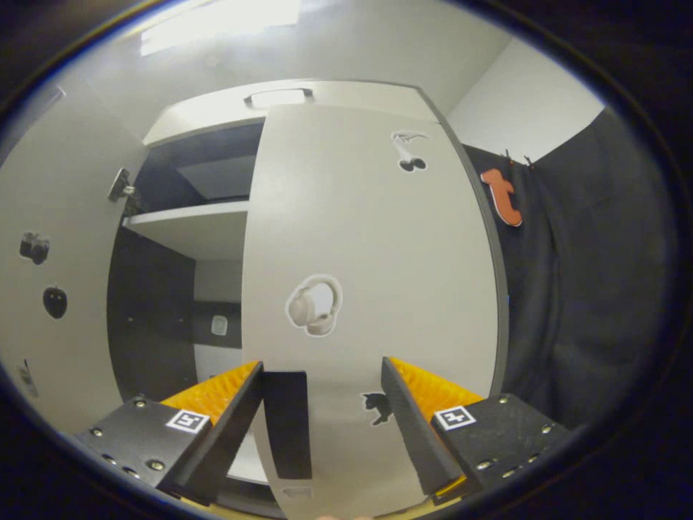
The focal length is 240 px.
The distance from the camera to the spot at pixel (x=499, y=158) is 758 millimeters.
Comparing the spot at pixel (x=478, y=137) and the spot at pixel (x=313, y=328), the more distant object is the spot at pixel (x=478, y=137).
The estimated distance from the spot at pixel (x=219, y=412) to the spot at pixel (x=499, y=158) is 1165 millimeters.
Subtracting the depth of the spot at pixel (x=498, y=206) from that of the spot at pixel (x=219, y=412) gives -612 millimeters.
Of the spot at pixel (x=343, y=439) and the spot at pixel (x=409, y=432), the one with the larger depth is the spot at pixel (x=343, y=439).
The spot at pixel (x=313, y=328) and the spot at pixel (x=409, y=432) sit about 117 millimeters from each other.
